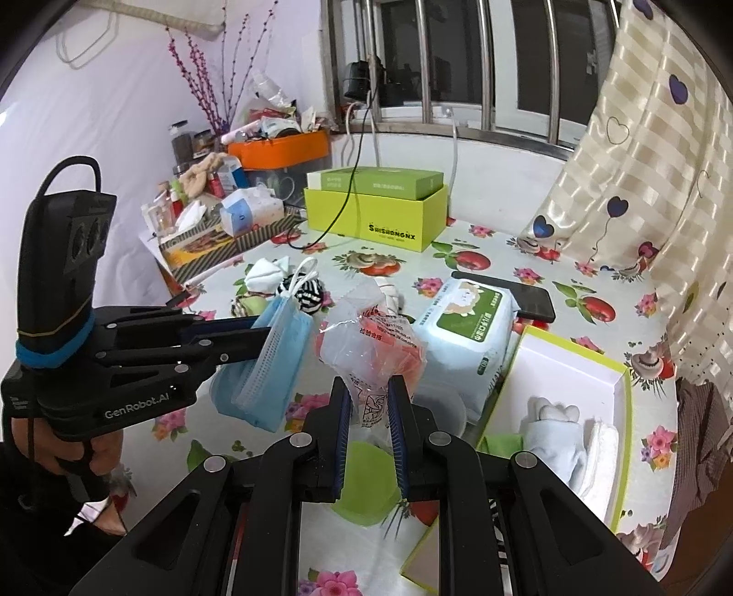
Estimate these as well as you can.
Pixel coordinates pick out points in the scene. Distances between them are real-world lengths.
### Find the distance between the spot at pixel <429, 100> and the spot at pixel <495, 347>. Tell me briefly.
551 millimeters

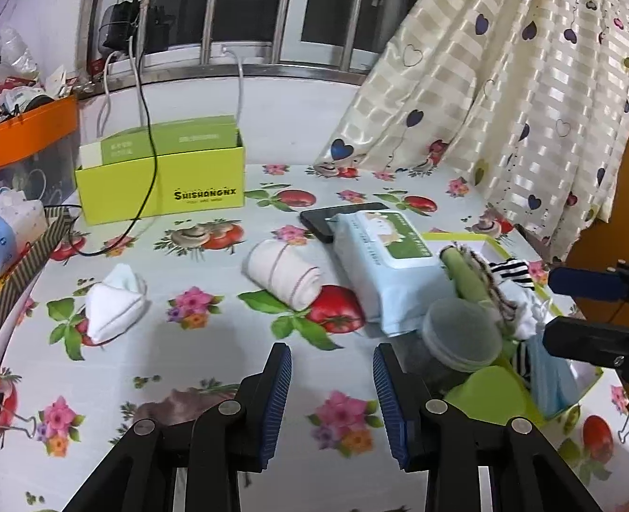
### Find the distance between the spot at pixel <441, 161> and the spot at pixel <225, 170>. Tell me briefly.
483 millimeters

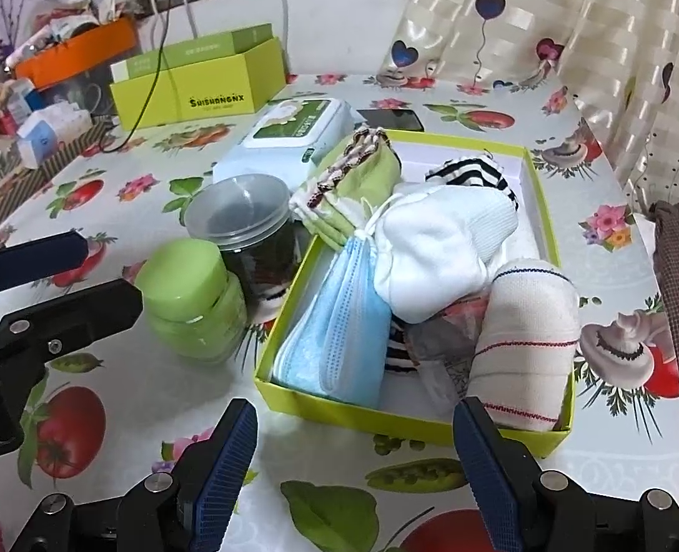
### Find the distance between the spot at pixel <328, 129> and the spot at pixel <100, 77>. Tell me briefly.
658 millimeters

